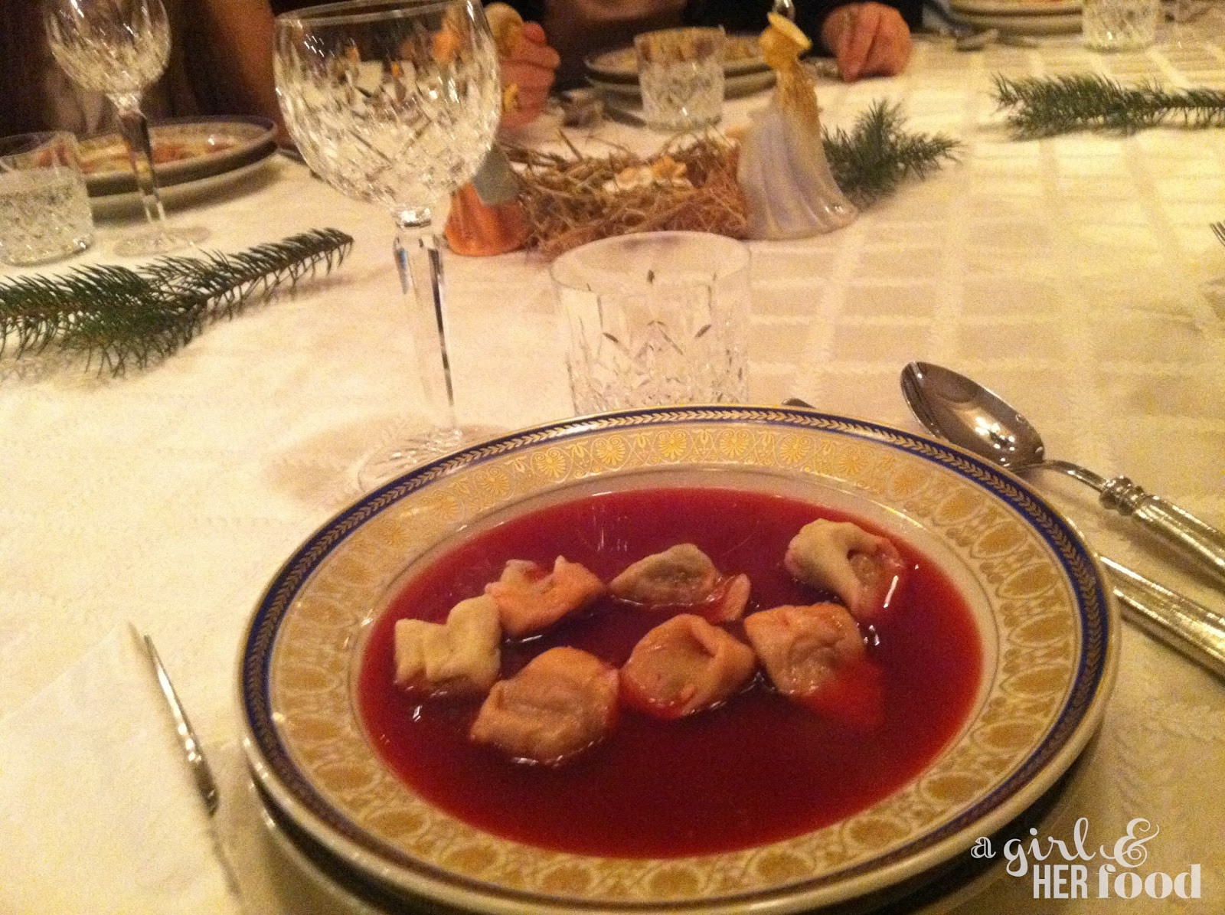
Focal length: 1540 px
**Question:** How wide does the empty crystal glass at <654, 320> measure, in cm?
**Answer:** 7.5 cm

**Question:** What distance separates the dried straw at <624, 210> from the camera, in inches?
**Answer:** 33.0 in

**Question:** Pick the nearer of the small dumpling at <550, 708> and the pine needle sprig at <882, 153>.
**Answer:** The small dumpling

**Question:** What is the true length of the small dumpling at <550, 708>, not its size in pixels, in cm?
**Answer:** 4.7 cm

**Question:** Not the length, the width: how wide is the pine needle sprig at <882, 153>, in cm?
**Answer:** 7.9 cm

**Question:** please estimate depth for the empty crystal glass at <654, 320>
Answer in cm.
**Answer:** 62.9 cm

